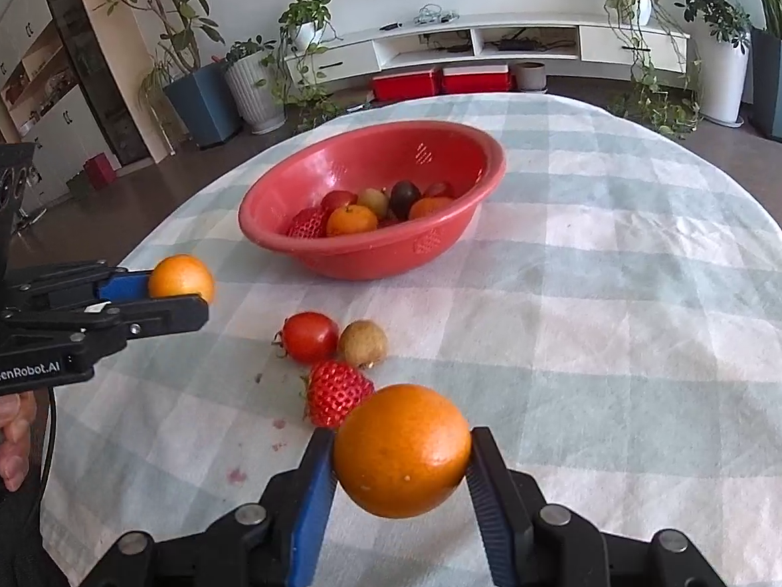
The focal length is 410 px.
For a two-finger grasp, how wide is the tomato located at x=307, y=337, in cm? Looks like 3.4 cm.
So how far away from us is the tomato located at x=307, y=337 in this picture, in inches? Approximately 8.8 in.
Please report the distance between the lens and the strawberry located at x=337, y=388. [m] I'd estimate 0.191 m.
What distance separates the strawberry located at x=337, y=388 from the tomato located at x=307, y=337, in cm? It's about 4.7 cm.
